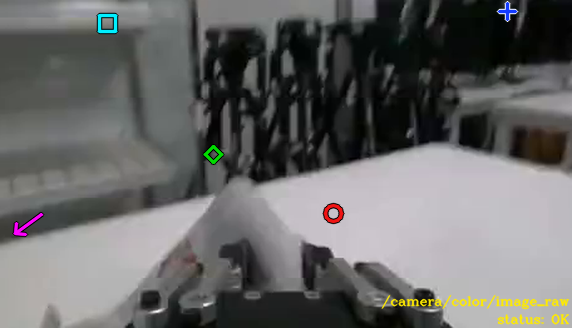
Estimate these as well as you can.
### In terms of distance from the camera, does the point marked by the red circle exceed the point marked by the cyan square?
no

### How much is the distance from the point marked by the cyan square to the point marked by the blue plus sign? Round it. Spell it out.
one hundred seventy-two centimetres

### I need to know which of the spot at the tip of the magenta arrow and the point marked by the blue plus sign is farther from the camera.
the point marked by the blue plus sign

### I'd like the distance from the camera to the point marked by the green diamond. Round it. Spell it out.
one hundred thirty-six centimetres

